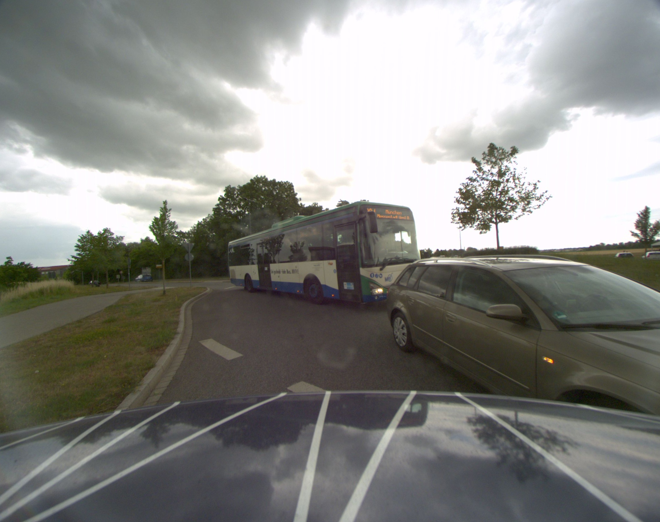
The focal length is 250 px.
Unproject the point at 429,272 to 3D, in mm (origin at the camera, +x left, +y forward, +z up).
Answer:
(-1475, 3732, -175)

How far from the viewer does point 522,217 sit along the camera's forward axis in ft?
58.4

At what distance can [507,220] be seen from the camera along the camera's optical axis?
1737 centimetres

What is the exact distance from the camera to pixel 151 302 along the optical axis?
39.2 feet

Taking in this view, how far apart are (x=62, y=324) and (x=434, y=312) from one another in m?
10.8

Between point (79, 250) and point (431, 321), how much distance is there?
38447 millimetres

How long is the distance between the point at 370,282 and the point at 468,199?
48.0 feet

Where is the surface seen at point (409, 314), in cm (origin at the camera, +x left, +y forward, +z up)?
(-110, 346, -73)

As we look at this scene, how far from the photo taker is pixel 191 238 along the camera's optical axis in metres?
54.3

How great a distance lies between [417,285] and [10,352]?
8.10 m

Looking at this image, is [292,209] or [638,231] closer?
[638,231]

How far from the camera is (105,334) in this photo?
6.01 m

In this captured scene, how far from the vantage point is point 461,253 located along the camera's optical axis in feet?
61.3

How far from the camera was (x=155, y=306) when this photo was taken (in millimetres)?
10499

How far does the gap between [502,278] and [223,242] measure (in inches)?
1578

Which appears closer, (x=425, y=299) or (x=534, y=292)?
(x=534, y=292)

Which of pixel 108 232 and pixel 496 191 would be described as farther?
pixel 108 232

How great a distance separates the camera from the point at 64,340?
5772 millimetres

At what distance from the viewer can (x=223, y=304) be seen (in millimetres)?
10451

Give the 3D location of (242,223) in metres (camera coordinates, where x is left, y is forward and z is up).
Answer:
(13.45, 38.89, 5.74)

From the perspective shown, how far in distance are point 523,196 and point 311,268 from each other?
18.1 metres

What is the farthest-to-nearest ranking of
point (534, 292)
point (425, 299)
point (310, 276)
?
point (310, 276) → point (425, 299) → point (534, 292)

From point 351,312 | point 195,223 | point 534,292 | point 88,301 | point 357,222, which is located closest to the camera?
point 534,292
